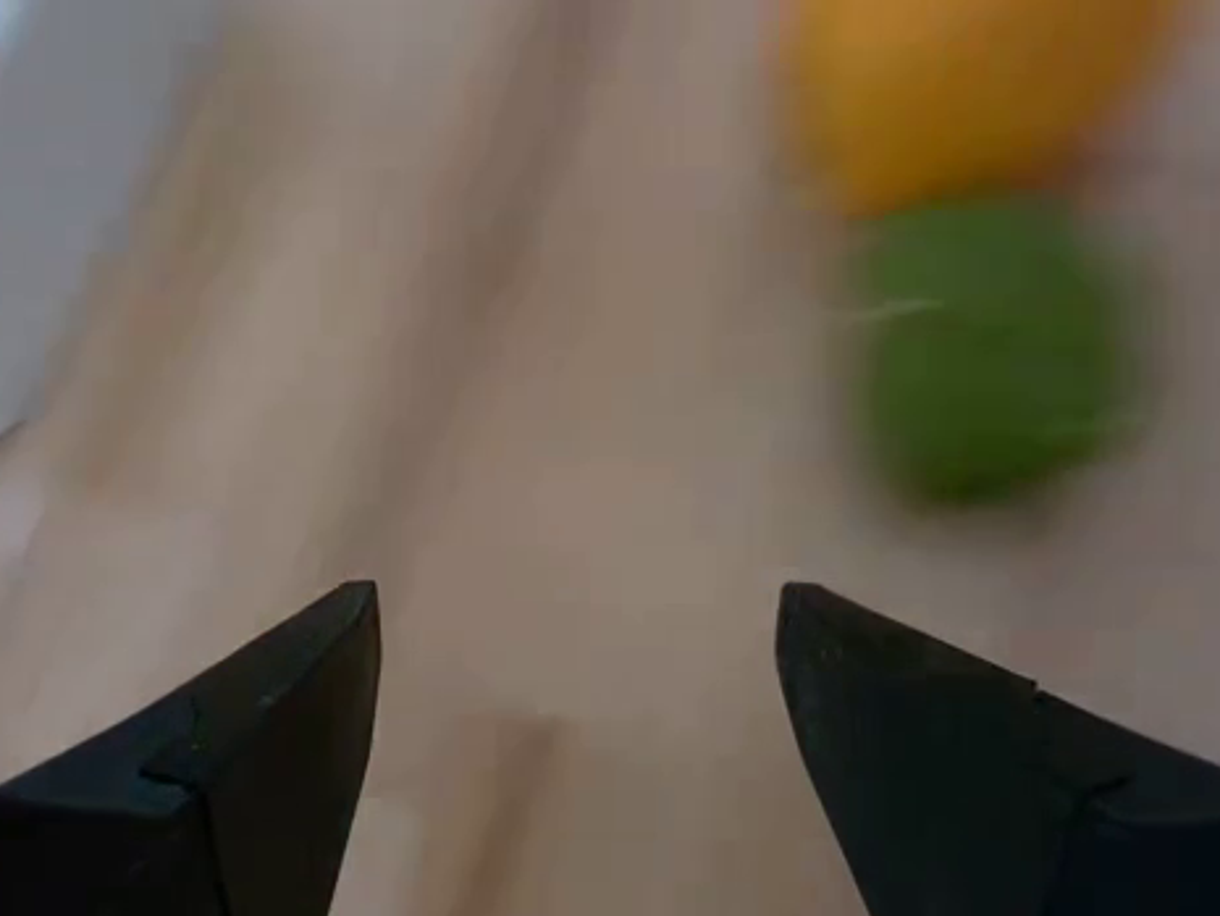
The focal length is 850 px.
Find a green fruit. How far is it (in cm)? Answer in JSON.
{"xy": [993, 300], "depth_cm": 12.7}
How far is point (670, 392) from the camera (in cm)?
18.2
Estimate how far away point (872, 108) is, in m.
0.141
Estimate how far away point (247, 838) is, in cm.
6.6
